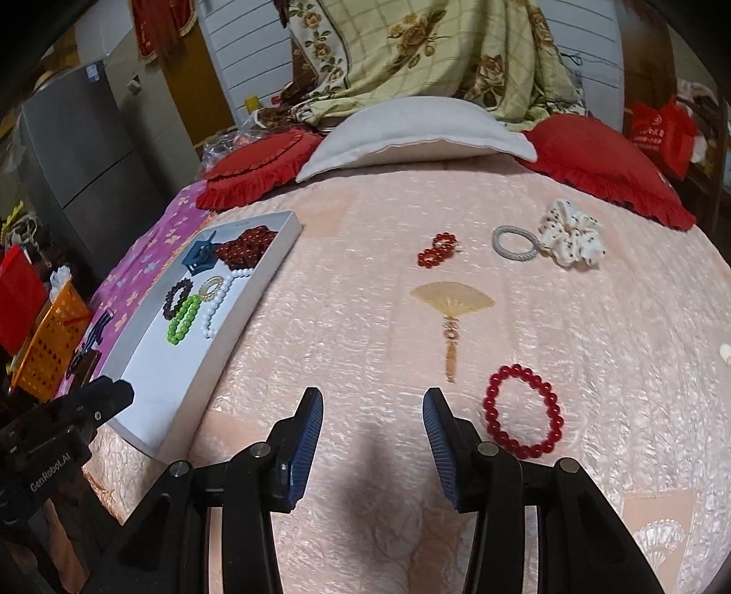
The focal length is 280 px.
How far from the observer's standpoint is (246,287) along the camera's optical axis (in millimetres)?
270

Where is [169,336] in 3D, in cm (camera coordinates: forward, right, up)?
(28.5, -24.4, -1.5)

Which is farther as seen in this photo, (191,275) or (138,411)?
(191,275)

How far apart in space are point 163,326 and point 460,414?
375 millimetres

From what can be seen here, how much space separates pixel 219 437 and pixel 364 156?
465 mm

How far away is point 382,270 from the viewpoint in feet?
0.948

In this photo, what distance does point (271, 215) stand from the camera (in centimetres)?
36.7

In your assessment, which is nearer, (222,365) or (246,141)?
(222,365)

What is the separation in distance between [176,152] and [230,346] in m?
1.714

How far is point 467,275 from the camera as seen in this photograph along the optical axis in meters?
0.261

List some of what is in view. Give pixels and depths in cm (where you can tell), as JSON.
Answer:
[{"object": "small red bracelet", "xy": [437, 249]}, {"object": "spotted scrunchie", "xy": [571, 238], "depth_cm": 22.6}, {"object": "fan pendant", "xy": [453, 304], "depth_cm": 24.2}, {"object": "grey hair tie", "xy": [516, 243]}, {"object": "pink quilt", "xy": [366, 256], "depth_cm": 30.8}, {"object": "red bead bracelet", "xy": [524, 411]}]

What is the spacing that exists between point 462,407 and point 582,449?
0.098 meters

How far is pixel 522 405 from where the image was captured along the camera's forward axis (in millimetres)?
173

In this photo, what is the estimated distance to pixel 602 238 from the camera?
0.255 m

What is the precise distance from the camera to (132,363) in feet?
0.938

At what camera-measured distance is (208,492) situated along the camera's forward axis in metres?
0.060

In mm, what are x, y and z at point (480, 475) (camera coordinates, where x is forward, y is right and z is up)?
(67, 32, -43)

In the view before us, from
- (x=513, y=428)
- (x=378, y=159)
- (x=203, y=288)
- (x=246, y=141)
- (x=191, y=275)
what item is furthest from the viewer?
(x=246, y=141)
